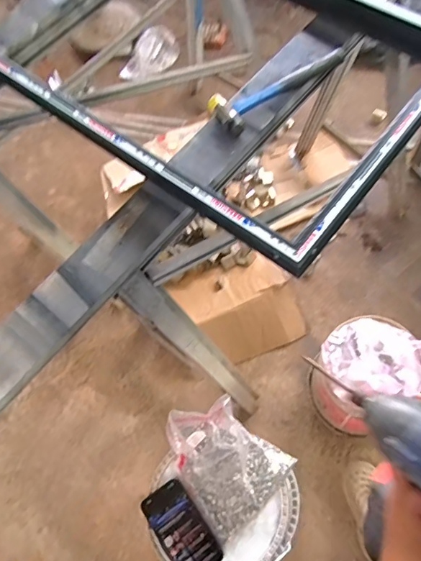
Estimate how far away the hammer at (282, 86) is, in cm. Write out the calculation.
Opposite edges: (226, 129), (340, 48)
True span across the line of sight ≈ 28.3 cm
Apparent span = √((340 - 226)² + (129 - 48)²) = 140 px
Focal length ≈ 460 px
Depth = focal length · true span / apparent span = 460 · 28.3 / 140 = 93.0 cm
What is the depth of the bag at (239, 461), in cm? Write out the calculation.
Opposite edges: (170, 411), (264, 506)
True span across the line of sight ≈ 24.4 cm
Apparent span = √((264 - 170)² + (506 - 411)²) = 134 px
Depth = focal length · true span / apparent span = 460 · 24.4 / 134 = 83.8 cm
